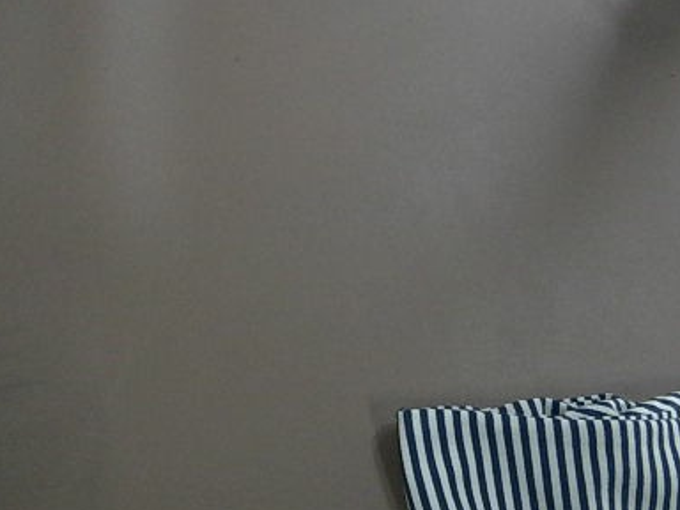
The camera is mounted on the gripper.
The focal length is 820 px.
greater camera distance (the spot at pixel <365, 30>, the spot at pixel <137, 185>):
spot at pixel <365, 30>
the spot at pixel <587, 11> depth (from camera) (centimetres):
46.7
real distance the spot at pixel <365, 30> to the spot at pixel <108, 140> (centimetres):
14.5
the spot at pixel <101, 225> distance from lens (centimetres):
34.7
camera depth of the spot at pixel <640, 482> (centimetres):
33.2
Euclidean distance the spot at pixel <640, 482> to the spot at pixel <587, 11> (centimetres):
26.8
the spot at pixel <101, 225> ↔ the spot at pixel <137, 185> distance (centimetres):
2.5
